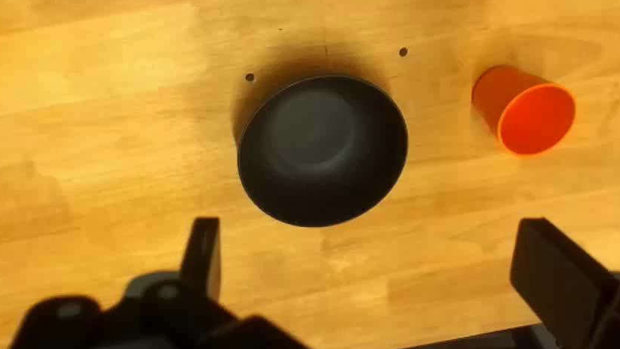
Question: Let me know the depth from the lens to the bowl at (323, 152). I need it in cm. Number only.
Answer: 61.1

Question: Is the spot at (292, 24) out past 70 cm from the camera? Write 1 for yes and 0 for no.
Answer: 0

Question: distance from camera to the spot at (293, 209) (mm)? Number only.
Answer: 595

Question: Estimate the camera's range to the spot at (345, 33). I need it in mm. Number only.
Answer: 551

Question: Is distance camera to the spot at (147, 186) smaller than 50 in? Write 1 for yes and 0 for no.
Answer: 1

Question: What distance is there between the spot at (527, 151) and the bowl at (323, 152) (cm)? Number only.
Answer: 21.0

